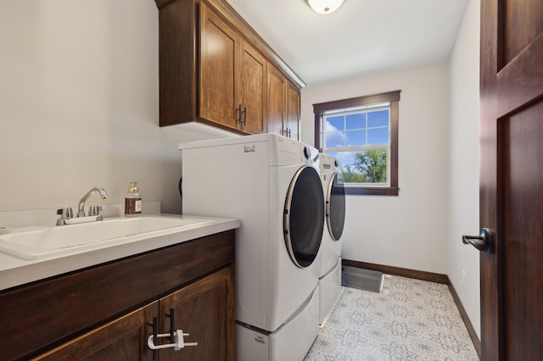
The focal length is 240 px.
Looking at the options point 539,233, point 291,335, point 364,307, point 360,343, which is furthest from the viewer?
point 364,307

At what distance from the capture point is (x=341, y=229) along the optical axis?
7.04 feet

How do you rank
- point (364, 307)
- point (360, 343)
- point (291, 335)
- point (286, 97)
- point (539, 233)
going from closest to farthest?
point (539, 233) < point (291, 335) < point (360, 343) < point (364, 307) < point (286, 97)

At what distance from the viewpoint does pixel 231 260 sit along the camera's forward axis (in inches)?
44.7

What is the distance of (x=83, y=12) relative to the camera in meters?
1.25

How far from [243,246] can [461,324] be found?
6.07ft

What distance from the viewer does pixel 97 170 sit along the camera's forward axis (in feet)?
4.26

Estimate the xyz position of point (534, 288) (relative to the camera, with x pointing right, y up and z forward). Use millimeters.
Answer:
(532, -218, 487)

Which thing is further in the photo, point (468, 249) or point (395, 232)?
point (395, 232)

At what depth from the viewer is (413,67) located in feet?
8.95

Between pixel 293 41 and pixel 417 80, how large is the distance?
154 cm

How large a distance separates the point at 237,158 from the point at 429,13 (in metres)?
1.93

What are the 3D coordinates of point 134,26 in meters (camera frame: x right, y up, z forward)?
(-0.84, 0.94, 1.48)

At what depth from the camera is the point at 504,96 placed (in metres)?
0.60

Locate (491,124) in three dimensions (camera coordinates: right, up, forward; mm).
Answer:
(610, 156, 668)

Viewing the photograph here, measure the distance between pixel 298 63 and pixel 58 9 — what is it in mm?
2017

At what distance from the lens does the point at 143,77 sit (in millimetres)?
1534

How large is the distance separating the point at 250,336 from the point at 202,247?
1.84 feet

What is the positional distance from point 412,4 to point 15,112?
2.45 m

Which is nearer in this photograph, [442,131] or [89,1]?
[89,1]

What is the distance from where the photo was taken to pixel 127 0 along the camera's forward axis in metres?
1.45

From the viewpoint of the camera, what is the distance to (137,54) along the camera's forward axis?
1499 millimetres

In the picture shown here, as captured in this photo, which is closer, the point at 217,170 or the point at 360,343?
the point at 217,170
